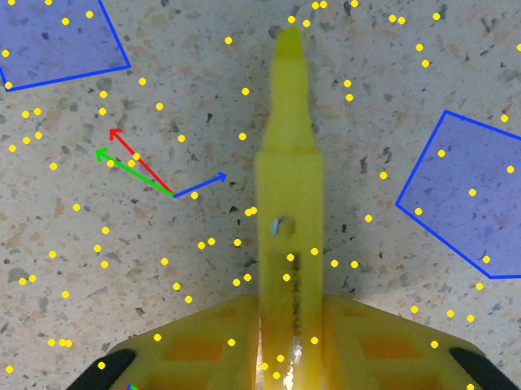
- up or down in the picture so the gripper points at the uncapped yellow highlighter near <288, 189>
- For pointing at the uncapped yellow highlighter near <288, 189>, the required shift in the wrist image is up.
